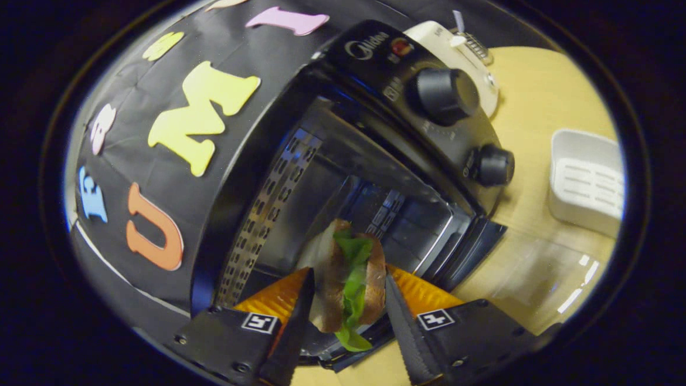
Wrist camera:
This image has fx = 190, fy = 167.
I'd like the distance from the camera to the sandwich located at [351, 284]. Tell me briefly.
4.1 inches, roughly.
Where along the depth axis is the spot at [412, 284], counting from the camera? Answer in a sentence.
The depth is 3.6 inches.
Check which of the spot at [422, 291] and the spot at [331, 268] is farther from the camera. Answer in a sentence.
My answer is the spot at [331, 268].
How far is the spot at [282, 294] to the sandwich located at [351, 284]? Answer in a sentence.
They're about 1.7 inches apart.
At what distance from the camera does the spot at [295, 307] appear? Tell me briefly.
Around 2.9 inches.
camera to the spot at [196, 164] distance pls
Answer in a sentence.
I'd estimate 16.1 inches.
